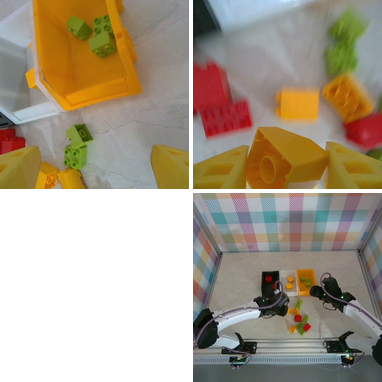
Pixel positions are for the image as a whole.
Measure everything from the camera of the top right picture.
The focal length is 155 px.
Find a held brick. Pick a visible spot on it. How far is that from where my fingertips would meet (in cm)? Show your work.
Where the fingertips would meet: at (286, 153), depth ≈ 9.3 cm
Held brick: at (291, 152), depth ≈ 7.4 cm
Forward = object depth - fingertip depth = 7.4 - 9.3 = -1.9 cm
Right of the fingertips ≈ 0.2 cm
Down from the fingertips ≈ -0.8 cm
Total distance = √(forward² + right² + down²) = √((-1.9)² + 0.2² + (-0.8)²) = 2.1 cm
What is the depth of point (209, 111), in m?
0.15
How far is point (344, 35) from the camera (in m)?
0.17
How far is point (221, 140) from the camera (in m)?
0.18
